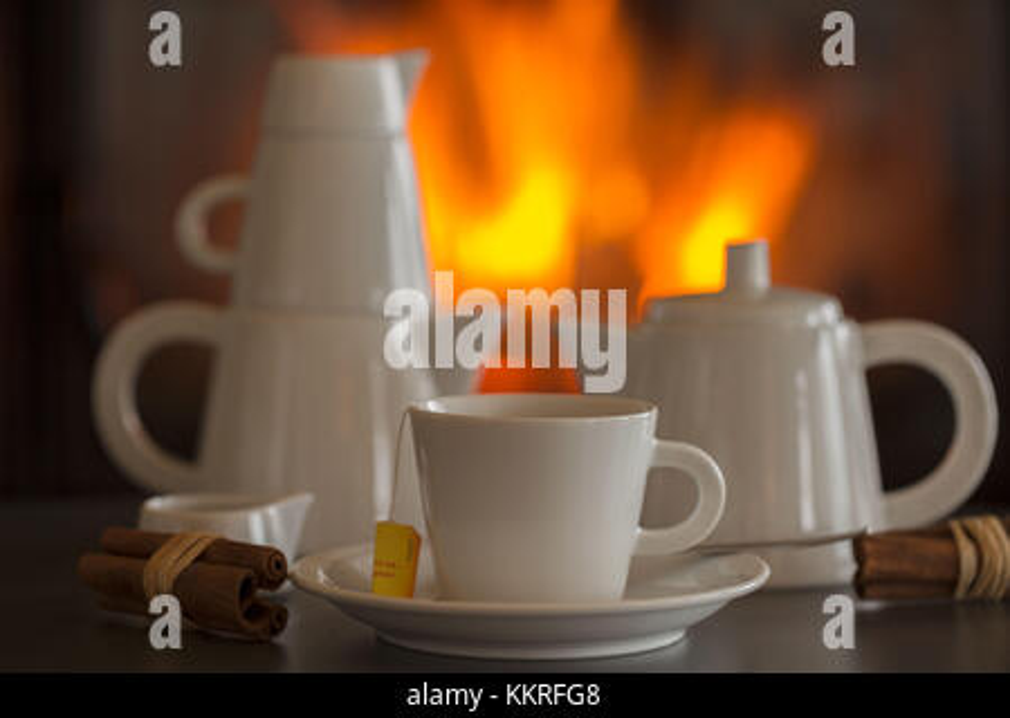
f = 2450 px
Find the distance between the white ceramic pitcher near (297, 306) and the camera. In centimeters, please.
Depth: 97.7 centimeters.
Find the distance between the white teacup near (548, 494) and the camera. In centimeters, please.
Depth: 77.6 centimeters.
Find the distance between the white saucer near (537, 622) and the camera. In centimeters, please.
Depth: 75.6 centimeters.
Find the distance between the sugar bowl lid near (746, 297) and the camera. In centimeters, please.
Depth: 90.4 centimeters.
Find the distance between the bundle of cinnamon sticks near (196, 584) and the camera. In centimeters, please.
Depth: 81.4 centimeters.
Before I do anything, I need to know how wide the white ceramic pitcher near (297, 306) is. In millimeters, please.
Somewhere near 121 millimeters.
